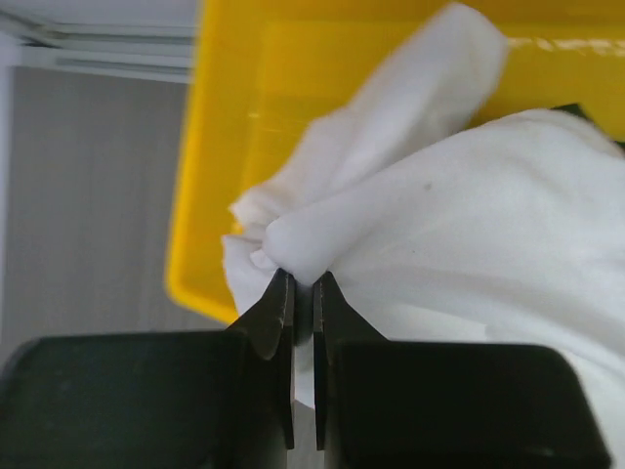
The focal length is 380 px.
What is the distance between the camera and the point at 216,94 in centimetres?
28.2

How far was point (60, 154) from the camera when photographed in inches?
16.70

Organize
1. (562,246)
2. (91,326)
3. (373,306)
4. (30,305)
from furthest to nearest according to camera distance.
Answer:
1. (30,305)
2. (91,326)
3. (562,246)
4. (373,306)

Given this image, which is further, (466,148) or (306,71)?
(306,71)

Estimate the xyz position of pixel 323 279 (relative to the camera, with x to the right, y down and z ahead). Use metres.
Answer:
(0.003, 0.016, 0.130)

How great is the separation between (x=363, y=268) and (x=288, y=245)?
0.04 m

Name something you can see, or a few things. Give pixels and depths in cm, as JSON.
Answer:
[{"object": "yellow tray", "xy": [220, 147], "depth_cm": 29.7}]

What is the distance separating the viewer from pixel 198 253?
309mm

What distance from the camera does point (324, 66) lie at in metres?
0.28

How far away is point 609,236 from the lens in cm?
18.0

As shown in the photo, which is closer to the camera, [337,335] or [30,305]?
[337,335]

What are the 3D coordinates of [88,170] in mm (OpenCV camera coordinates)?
(-242, -68, 406)

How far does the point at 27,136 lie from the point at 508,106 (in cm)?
50.6

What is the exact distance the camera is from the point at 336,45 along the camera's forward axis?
274mm

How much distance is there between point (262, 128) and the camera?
30.3 centimetres

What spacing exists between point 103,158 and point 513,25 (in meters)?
0.38

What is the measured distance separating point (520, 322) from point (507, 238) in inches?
1.57

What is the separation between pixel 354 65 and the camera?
10.58 inches
